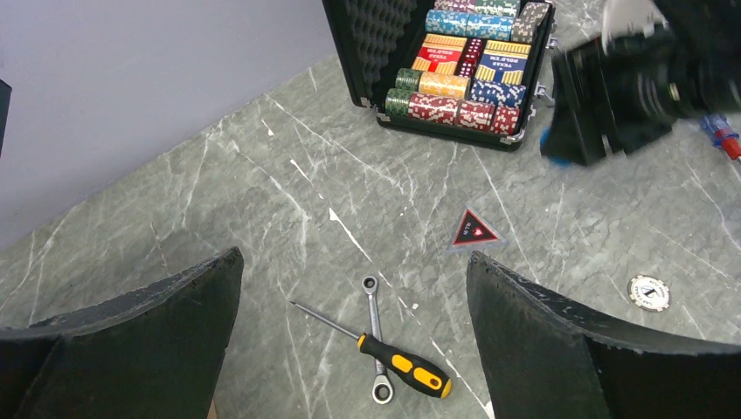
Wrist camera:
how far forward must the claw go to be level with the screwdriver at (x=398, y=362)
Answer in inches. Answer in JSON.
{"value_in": 1.6}
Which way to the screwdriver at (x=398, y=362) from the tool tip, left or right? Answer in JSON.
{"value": "right"}
